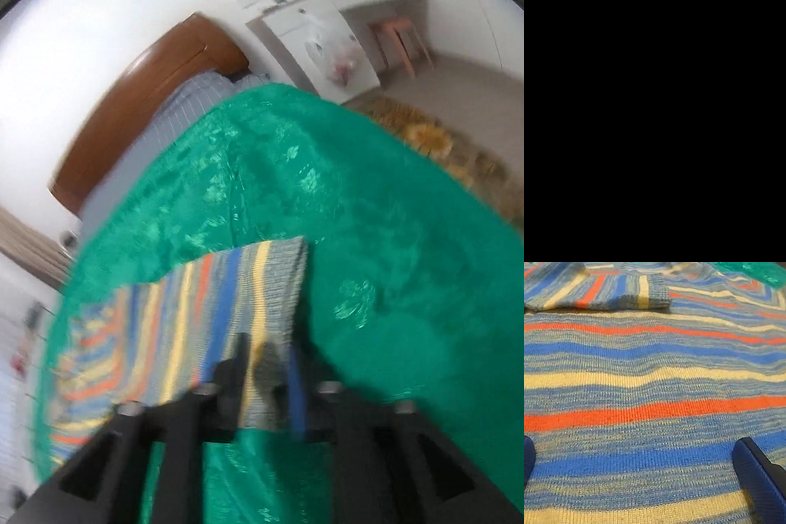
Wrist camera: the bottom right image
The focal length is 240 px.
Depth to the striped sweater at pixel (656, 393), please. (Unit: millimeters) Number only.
137
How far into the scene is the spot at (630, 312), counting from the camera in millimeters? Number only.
202
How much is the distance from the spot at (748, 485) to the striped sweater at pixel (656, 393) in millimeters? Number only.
72
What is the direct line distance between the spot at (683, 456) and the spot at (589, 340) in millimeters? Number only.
105
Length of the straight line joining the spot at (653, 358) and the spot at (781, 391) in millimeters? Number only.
98
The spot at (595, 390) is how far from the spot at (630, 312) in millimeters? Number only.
100
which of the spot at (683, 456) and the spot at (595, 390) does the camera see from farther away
spot at (595, 390)
